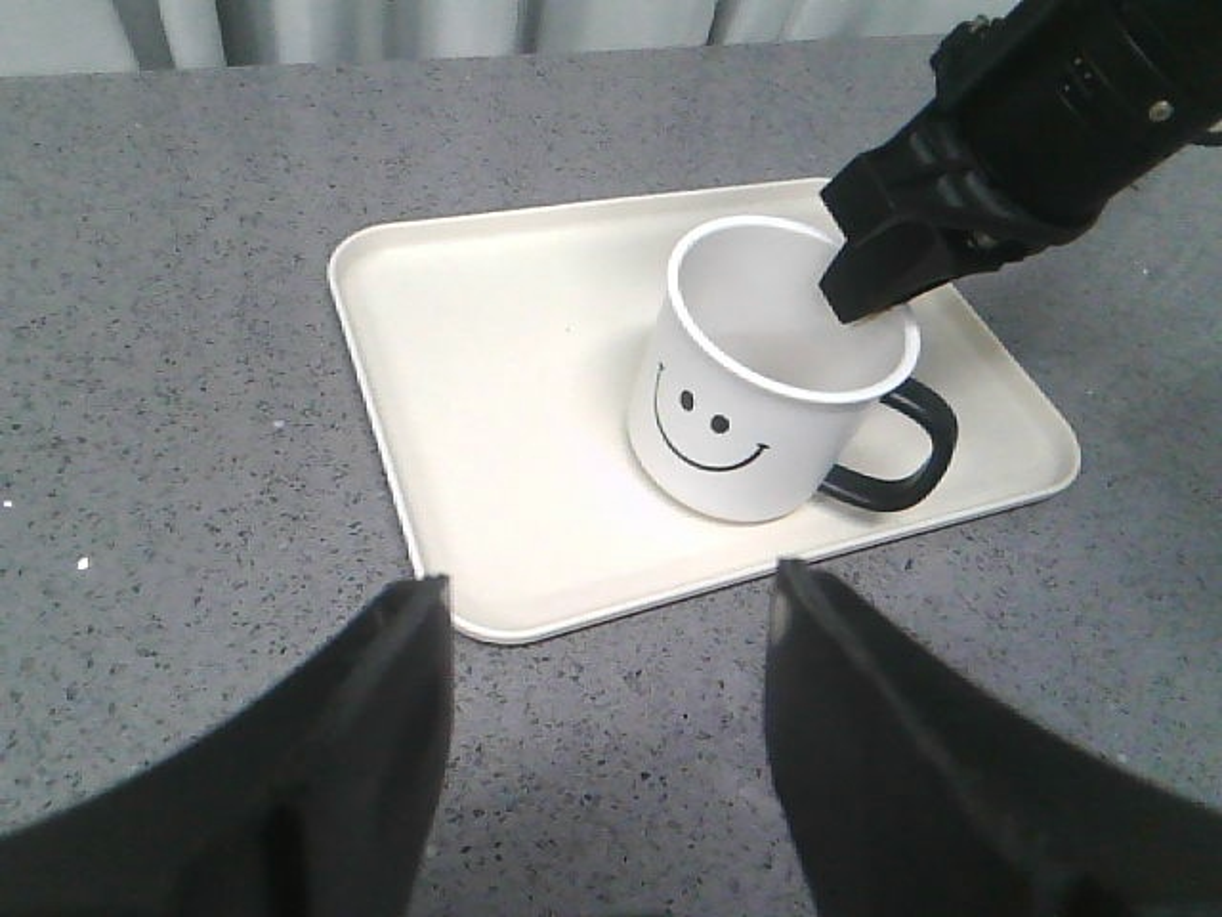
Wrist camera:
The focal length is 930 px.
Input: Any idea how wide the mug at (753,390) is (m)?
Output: 0.098 metres
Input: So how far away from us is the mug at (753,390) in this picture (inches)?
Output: 12.3 inches
